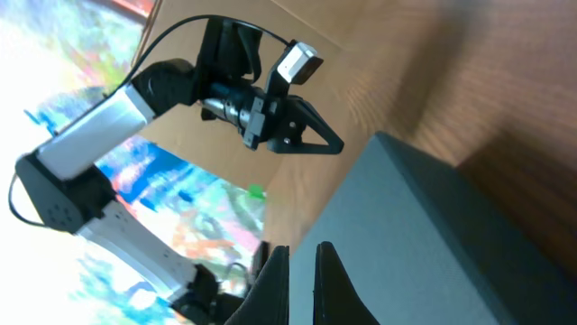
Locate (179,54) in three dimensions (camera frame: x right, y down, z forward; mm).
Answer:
(-328, -329, 901)

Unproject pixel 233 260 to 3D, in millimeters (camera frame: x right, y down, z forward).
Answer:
(-227, 434, 1280)

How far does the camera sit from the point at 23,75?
3.148 ft

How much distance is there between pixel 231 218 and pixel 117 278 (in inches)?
20.96

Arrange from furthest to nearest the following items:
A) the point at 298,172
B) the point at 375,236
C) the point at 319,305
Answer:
the point at 298,172
the point at 375,236
the point at 319,305

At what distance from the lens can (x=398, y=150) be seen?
0.700 ft

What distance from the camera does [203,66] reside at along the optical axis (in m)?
0.375

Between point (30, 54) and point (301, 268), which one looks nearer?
point (301, 268)

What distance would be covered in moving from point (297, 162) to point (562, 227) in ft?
2.219

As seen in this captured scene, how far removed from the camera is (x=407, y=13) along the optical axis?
504 mm

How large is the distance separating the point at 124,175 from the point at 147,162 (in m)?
0.110

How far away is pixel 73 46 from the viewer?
917 mm

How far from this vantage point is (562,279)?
0.147 meters

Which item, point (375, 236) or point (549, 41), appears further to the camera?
point (549, 41)

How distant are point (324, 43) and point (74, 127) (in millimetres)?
707

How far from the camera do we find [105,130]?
38.8 cm

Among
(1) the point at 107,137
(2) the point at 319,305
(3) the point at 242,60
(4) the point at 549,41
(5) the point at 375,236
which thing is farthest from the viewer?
(1) the point at 107,137

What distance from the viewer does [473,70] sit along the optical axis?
0.284 metres

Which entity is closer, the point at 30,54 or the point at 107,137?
the point at 107,137

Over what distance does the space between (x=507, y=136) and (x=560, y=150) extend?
41mm

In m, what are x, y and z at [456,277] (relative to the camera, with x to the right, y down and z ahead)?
(0.069, 0.047, 0.116)

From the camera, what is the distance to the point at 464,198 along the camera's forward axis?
188 mm

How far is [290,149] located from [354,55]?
459 millimetres
